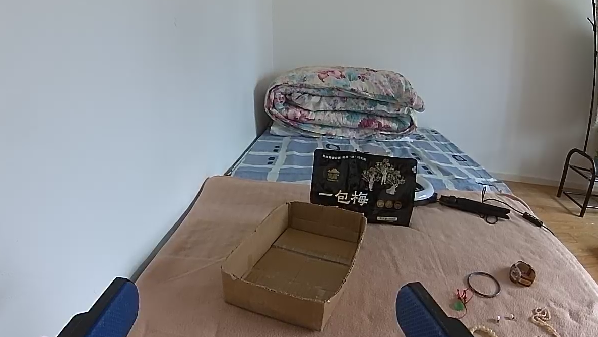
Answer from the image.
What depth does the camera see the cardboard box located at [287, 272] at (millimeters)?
515 millimeters

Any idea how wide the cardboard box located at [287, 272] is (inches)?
7.3 inches

